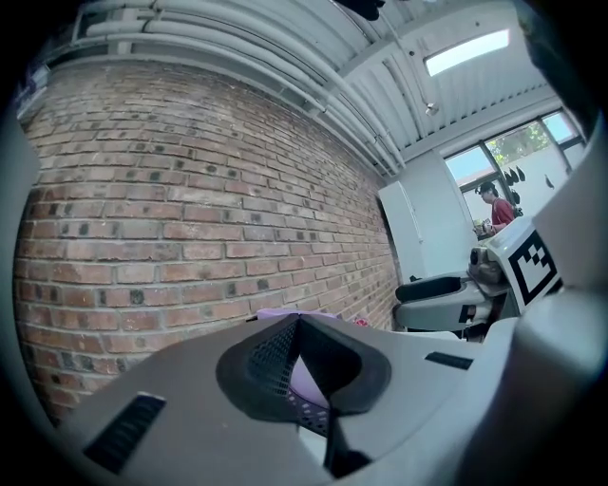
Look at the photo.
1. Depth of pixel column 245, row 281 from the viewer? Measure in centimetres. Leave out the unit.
42.3
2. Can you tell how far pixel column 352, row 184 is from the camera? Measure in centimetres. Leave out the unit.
121.9
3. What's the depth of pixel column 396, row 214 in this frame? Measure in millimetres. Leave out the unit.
1376
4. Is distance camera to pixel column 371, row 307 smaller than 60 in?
Yes.
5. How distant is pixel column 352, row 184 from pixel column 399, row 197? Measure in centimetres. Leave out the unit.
61.2
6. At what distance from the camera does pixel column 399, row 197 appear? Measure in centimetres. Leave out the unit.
135.2
